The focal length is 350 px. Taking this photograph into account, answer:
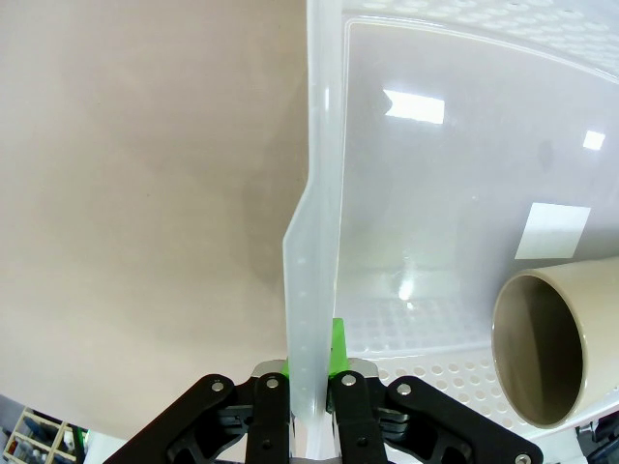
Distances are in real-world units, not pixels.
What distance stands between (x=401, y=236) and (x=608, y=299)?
112 millimetres

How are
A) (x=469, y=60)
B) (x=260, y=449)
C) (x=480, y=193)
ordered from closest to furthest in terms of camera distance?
1. (x=260, y=449)
2. (x=469, y=60)
3. (x=480, y=193)

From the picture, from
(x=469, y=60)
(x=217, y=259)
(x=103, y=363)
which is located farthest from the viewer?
(x=103, y=363)

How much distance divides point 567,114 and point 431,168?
0.08 meters

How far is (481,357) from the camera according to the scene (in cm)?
20.7

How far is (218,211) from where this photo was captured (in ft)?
0.54

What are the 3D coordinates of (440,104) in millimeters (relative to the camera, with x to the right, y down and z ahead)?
(55, -55, 132)

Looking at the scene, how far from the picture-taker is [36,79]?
124mm

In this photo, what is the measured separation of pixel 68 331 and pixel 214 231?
162 mm

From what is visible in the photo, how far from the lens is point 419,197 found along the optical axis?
0.505ft

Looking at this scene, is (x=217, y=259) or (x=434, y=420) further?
(x=217, y=259)

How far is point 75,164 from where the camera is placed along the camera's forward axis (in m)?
0.15

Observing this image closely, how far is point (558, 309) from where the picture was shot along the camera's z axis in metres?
0.18

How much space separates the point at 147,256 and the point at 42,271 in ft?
0.30

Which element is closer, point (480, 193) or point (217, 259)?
point (480, 193)

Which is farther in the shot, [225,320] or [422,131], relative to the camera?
[225,320]

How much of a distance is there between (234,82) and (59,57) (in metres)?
0.09

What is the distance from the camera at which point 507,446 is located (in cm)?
6.6

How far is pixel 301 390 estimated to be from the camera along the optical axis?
0.11 meters

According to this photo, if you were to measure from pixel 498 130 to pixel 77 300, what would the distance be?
263 millimetres

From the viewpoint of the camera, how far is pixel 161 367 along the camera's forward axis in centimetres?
22.9

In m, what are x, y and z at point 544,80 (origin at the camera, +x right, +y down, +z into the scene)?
(0.106, -0.071, 0.122)

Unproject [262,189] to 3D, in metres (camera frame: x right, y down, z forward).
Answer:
(-0.021, -0.021, 0.157)
